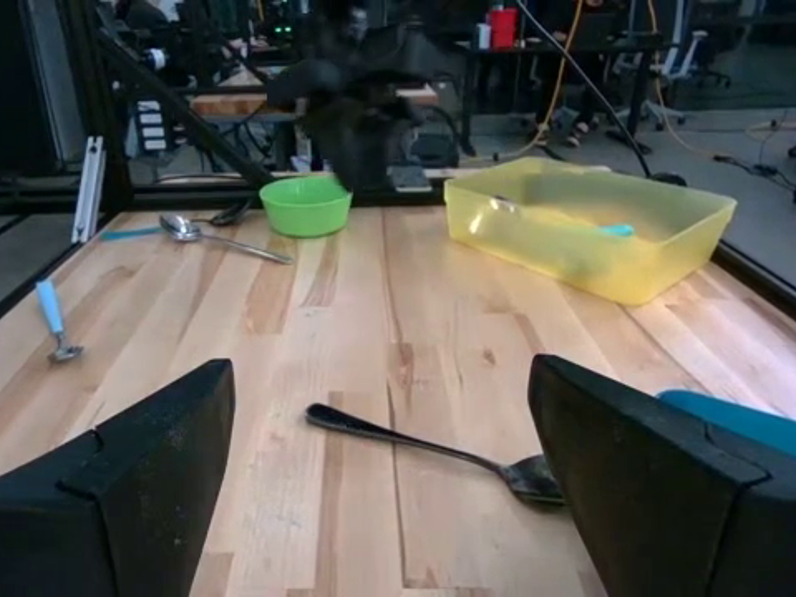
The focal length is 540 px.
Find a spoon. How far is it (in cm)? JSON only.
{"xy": [529, 480], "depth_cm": 31.6}
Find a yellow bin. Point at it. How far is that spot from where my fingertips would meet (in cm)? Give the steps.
Where the fingertips would meet: at (394, 388), depth ≈ 10.9 cm
Yellow bin: at (591, 204), depth ≈ 67.5 cm
Forward = object depth − fingertip depth = 67.5 − 10.9 = 56.6 cm
Right of the fingertips ≈ 30.2 cm
Down from the fingertips ≈ -13.3 cm
Straight-line distance = √(forward² + right² + down²) = √(56.6² + 30.2² + (-13.3)²) = 65.5 cm
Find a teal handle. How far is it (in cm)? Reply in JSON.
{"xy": [45, 291], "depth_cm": 52.3}
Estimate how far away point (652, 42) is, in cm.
353.6
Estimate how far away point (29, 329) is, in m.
0.49
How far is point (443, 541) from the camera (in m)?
0.29
